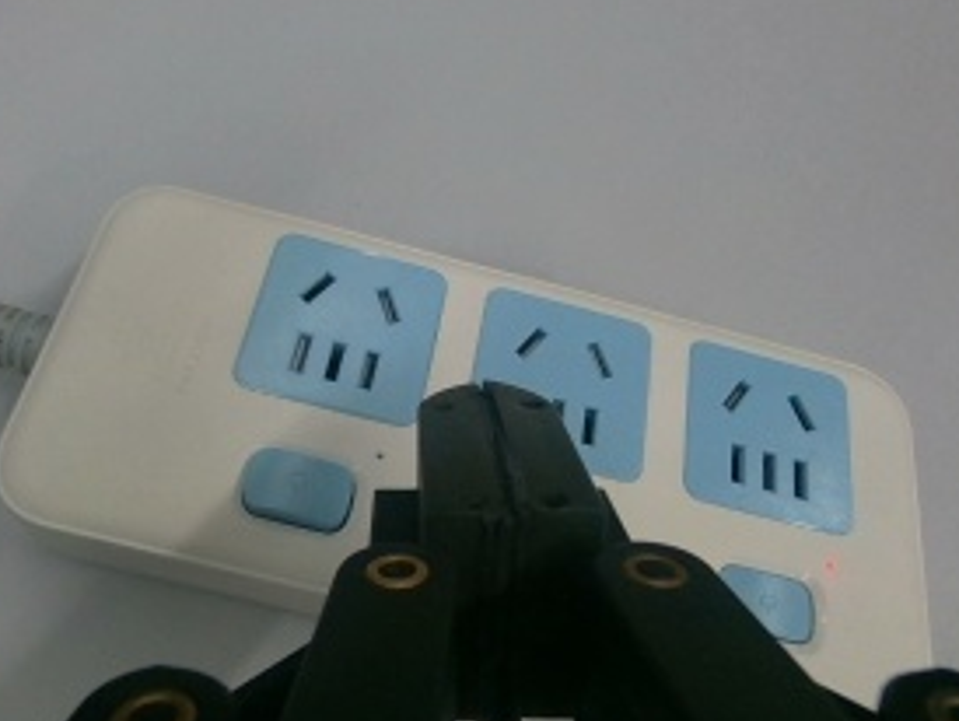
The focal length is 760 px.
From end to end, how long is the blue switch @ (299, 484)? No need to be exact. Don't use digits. Two centimetres.
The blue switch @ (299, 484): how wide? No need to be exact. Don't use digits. One centimetre.
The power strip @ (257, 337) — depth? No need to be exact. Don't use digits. Fourteen centimetres.
